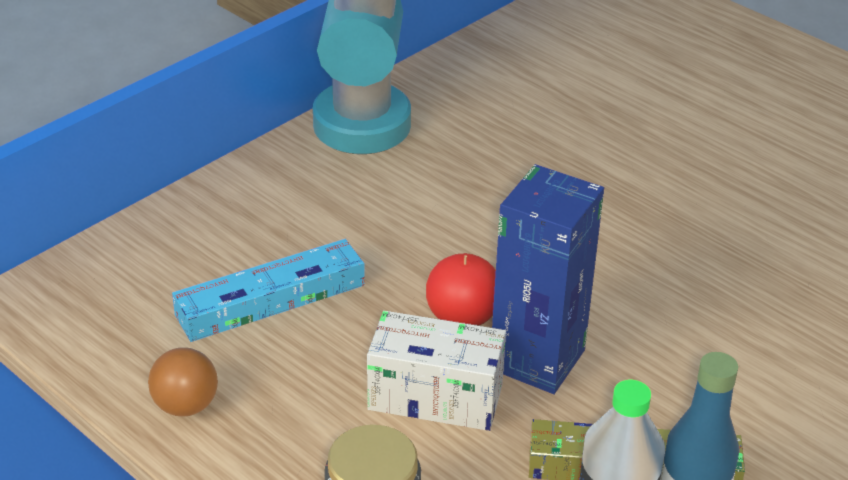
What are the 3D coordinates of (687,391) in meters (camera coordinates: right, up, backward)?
(0.264, -0.152, -1.469)

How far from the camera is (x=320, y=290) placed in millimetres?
1557

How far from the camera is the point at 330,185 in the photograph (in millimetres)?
1724

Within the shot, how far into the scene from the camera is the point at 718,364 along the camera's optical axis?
1166 mm

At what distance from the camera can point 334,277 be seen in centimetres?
155.5

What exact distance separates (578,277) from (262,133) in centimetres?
55.8

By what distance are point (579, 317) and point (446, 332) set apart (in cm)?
13.7

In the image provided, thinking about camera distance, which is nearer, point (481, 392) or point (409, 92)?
point (481, 392)

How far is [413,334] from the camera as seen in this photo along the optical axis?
141.5 cm

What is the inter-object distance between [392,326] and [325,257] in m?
0.176

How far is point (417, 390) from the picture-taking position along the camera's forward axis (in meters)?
1.408

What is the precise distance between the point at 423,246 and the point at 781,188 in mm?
440

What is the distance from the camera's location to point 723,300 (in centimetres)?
157.7

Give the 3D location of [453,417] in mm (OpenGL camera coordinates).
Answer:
(29, -172, -1420)

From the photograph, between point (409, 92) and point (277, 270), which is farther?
point (409, 92)

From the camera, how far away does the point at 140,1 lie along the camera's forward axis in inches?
139.57

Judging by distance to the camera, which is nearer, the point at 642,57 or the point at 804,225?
the point at 804,225
